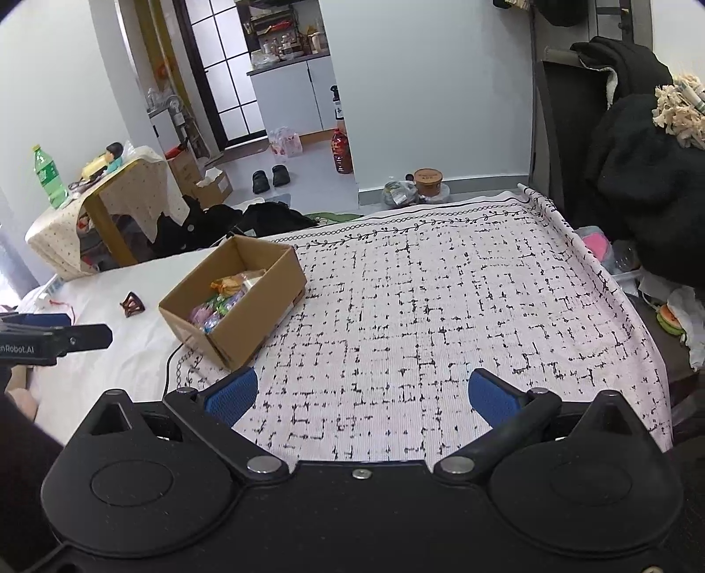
**Question:** Next, the distance between the surface at (171, 408) and the surface at (183, 127). Roughly is fine.
**Answer:** 347 centimeters

**Question:** Please estimate how far the surface at (116, 244) lies from the surface at (296, 326). Roughly is fine.
**Answer:** 98 centimeters

**Question:** I need to know which of the surface at (393, 484) and the surface at (493, 114) is farther from the camera.
**Answer:** the surface at (493, 114)

**Question:** How much more distant from the viewpoint is the surface at (116, 244) than the surface at (296, 326)? Roughly is fine.
**Answer:** 47 centimeters

